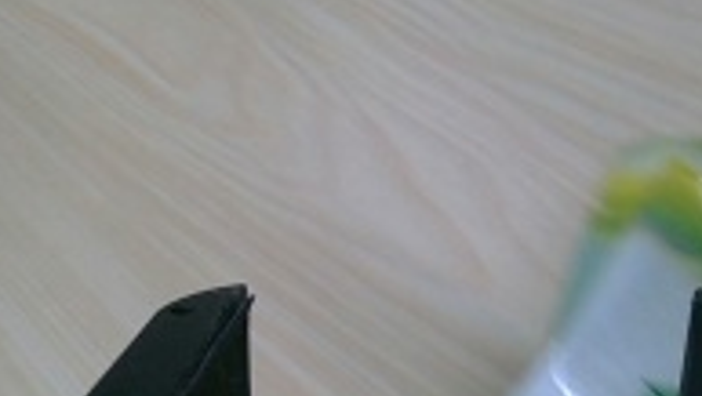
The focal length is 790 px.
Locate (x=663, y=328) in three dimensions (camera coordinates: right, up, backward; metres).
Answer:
(0.075, -0.031, -0.183)

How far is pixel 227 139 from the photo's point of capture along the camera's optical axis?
0.828 ft

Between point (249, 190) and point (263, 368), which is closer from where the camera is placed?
point (263, 368)

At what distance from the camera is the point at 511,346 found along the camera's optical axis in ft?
0.631

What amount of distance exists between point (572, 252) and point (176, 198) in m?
0.120

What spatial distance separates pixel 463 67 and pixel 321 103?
0.045 m

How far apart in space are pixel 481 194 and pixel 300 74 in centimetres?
7.6

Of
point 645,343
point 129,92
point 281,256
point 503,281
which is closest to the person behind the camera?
point 645,343

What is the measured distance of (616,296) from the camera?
7.52 inches

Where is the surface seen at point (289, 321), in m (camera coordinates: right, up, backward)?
(-0.017, -0.034, -0.213)

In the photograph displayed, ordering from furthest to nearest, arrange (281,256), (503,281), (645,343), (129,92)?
(129,92)
(281,256)
(503,281)
(645,343)

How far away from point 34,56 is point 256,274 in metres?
0.135

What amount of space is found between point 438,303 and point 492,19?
0.313ft

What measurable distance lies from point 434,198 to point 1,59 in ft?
0.586

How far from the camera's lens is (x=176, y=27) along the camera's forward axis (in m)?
0.285

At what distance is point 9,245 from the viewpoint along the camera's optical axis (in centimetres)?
25.5

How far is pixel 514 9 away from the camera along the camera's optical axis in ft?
0.814

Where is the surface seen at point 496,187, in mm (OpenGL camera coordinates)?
(40, 3, -217)

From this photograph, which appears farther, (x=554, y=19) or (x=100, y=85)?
(x=100, y=85)

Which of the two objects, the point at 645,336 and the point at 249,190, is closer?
the point at 645,336

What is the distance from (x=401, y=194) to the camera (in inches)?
8.83

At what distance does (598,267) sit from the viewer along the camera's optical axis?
19.7 centimetres

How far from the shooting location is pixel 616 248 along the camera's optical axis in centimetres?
19.8
